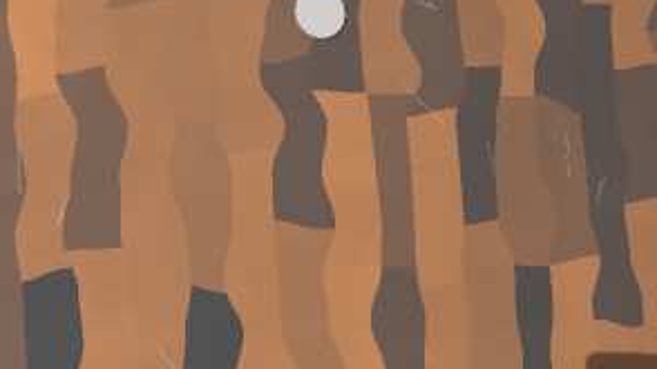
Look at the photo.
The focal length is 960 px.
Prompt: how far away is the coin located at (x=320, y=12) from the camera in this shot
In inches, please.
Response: Approximately 15.3 inches.

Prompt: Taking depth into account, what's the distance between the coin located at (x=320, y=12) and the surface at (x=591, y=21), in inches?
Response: About 5.0 inches.

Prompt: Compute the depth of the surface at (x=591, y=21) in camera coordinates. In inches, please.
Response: Close to 17.1 inches.

